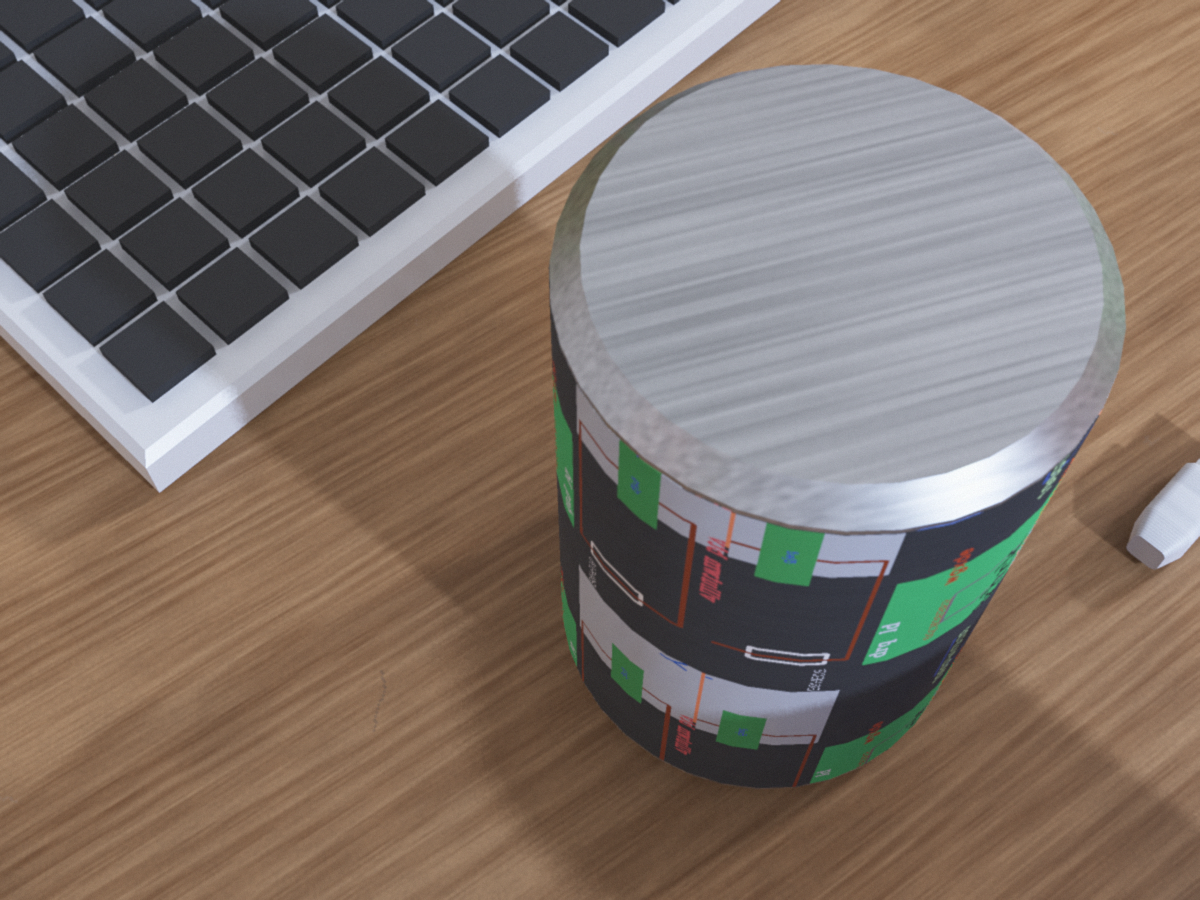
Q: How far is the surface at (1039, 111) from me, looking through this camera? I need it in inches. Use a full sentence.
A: The camera sees the surface at (1039, 111) at a depth of 13.5 inches.
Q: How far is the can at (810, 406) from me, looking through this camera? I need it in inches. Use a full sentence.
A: The camera sees the can at (810, 406) at a depth of 6.8 inches.
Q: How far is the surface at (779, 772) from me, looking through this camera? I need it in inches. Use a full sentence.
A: The camera sees the surface at (779, 772) at a depth of 9.8 inches.
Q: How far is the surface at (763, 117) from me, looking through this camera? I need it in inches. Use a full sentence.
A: The camera sees the surface at (763, 117) at a depth of 7.7 inches.
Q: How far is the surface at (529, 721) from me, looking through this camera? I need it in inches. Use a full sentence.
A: The camera sees the surface at (529, 721) at a depth of 10.5 inches.
